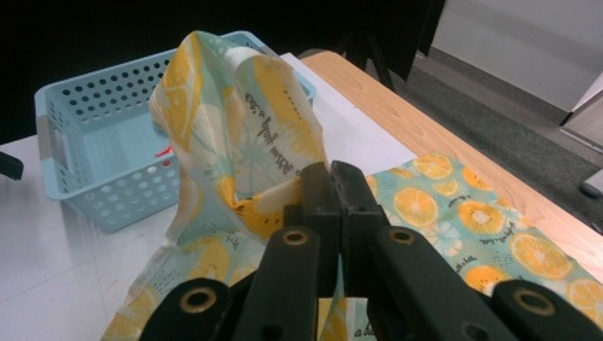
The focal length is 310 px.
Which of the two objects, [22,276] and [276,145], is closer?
[276,145]

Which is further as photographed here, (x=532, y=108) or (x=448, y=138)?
(x=532, y=108)

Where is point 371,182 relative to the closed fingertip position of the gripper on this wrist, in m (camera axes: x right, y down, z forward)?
(0.078, 0.009, 0.266)

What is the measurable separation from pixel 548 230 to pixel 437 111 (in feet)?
4.058

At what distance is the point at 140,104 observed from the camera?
1.532 ft

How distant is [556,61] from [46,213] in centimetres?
175.8

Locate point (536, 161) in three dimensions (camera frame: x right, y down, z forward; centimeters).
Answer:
(97.1, -3.6, 126.2)

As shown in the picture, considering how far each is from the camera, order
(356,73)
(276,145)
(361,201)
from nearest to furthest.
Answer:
(361,201), (276,145), (356,73)

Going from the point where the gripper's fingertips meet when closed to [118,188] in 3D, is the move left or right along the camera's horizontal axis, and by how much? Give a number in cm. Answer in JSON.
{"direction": "left", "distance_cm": 18.8}

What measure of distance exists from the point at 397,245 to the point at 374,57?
1.499 meters

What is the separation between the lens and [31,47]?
2.337ft

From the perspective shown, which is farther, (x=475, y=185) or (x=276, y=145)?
(x=475, y=185)

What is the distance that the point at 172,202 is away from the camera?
36.3cm

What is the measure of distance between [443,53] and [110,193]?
6.109 feet

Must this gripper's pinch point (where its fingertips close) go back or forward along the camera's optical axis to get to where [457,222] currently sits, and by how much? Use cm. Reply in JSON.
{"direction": "forward", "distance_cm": 22.9}

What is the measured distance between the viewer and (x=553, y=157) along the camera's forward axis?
1.274m

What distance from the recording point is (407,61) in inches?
51.39

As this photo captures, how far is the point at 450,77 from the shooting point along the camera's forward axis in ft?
5.444

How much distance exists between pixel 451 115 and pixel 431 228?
4.264 feet

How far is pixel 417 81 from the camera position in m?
1.647

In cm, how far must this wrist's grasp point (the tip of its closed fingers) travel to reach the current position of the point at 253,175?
3.1

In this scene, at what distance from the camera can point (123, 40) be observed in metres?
0.839

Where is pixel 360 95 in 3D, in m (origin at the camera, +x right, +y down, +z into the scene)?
(0.102, -0.127, 0.530)

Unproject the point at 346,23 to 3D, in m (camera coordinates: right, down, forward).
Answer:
(0.211, -0.684, 1.436)

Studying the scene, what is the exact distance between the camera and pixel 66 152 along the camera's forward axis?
13.58 inches

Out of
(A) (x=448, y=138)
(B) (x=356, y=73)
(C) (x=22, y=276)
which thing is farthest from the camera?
(B) (x=356, y=73)

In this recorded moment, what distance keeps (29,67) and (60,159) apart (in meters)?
0.618
